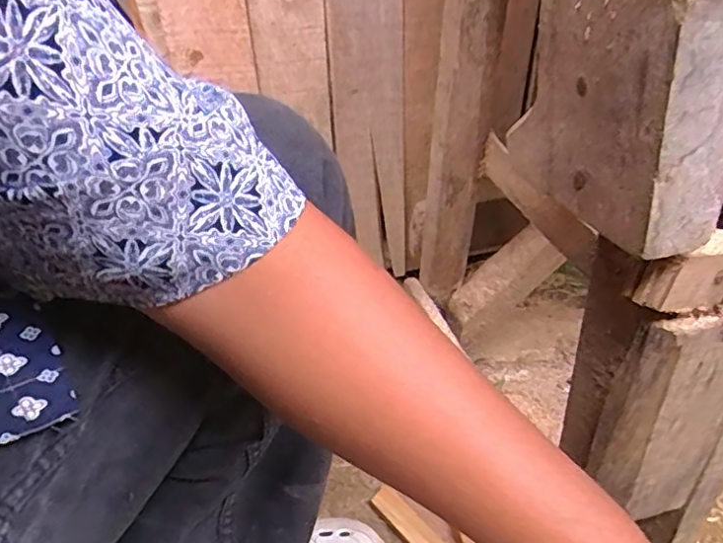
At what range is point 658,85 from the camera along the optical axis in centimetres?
24.0

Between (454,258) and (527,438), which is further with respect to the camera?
(454,258)

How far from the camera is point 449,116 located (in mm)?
583

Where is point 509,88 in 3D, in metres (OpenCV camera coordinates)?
(0.212, -0.260, 0.809)

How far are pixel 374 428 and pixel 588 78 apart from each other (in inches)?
8.17

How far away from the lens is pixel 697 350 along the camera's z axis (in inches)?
12.74

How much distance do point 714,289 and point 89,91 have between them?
325 millimetres

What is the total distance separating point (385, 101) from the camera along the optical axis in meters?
0.759

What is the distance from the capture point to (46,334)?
0.291 metres

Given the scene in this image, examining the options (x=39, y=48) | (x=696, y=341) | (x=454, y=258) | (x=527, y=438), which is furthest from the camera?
(x=454, y=258)

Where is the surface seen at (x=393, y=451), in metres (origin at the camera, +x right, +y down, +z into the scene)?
(0.014, 0.078, 0.239)

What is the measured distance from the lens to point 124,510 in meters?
0.356

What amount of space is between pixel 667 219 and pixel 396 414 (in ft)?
0.534

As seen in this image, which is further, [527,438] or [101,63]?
[527,438]

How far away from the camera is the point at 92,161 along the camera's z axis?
209 millimetres

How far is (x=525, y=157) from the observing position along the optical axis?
0.384 m

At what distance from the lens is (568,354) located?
31.58 inches

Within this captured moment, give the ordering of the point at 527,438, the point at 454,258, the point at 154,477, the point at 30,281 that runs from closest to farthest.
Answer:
the point at 527,438
the point at 30,281
the point at 154,477
the point at 454,258

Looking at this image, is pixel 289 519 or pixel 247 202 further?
pixel 289 519

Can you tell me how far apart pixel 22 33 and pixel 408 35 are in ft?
1.918

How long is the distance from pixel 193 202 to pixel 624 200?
0.679 feet

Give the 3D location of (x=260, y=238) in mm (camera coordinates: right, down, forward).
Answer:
(-41, -13, 237)

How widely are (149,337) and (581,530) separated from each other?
0.874 feet
